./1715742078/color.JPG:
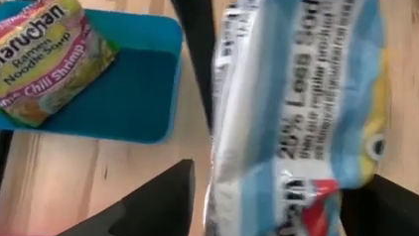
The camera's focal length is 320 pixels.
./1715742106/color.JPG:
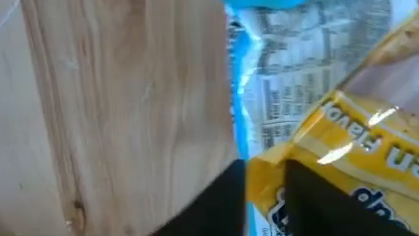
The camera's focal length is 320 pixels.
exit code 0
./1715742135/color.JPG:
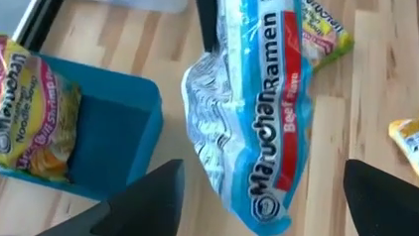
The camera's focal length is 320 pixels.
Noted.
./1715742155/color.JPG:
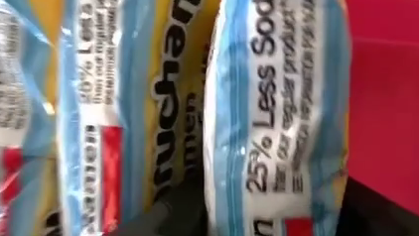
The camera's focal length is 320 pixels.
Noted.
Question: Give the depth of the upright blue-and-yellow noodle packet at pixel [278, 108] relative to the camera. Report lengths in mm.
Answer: Roughly 59mm.

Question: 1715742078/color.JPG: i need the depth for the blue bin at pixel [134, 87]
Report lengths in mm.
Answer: Roughly 374mm.

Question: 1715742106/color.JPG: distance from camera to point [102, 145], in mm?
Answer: Roughly 145mm.

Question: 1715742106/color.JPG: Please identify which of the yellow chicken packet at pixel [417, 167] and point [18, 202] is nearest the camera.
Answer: The yellow chicken packet at pixel [417, 167].

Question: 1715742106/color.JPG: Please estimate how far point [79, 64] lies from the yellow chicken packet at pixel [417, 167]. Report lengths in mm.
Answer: Roughly 124mm.

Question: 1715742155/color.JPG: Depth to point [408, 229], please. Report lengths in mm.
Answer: Roughly 59mm.

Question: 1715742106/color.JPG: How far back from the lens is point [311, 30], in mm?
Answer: Roughly 101mm.

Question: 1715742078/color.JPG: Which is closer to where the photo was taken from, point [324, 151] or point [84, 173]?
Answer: Point [324, 151].

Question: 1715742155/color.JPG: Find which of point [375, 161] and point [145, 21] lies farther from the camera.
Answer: Point [375, 161].

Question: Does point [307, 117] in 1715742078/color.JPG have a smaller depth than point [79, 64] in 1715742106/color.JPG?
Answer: Yes.

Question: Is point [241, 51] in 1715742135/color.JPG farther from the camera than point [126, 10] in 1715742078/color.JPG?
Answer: No.

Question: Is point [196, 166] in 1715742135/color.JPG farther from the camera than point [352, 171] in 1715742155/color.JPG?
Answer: Yes.

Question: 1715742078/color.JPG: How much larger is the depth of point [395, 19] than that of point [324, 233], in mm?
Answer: Roughly 314mm.

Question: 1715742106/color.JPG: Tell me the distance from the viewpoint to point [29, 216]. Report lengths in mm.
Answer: Roughly 158mm.

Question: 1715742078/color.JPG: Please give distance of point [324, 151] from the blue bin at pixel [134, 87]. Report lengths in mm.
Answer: Roughly 328mm.

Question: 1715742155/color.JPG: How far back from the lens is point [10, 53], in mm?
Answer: Roughly 88mm.

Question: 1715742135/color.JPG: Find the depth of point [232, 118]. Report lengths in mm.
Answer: Roughly 109mm.

